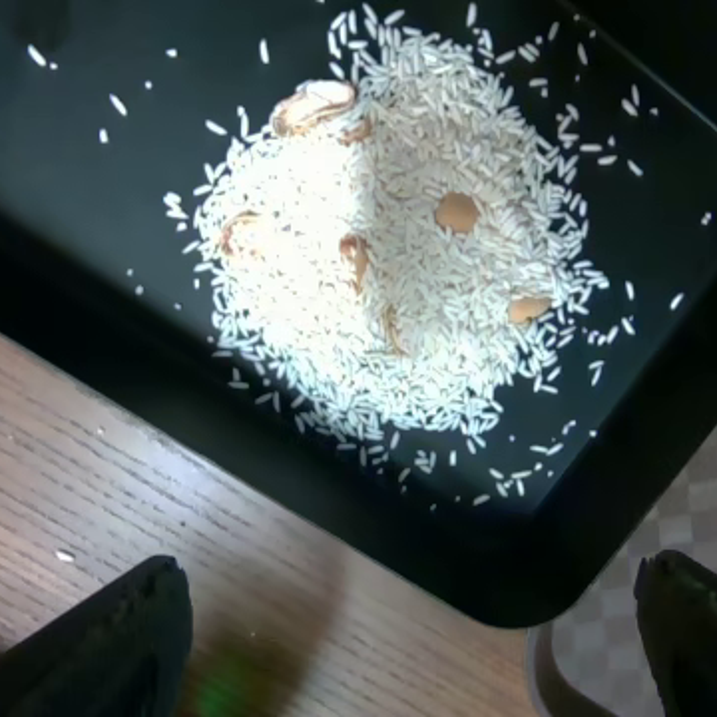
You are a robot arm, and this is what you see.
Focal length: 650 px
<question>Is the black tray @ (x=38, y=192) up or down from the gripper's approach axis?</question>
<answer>Go up.</answer>
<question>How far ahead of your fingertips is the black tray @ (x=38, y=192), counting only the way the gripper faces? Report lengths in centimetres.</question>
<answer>Around 13.7 centimetres forward.</answer>
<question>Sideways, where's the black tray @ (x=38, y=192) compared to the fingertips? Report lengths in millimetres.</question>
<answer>Just about 118 millimetres to the left.</answer>
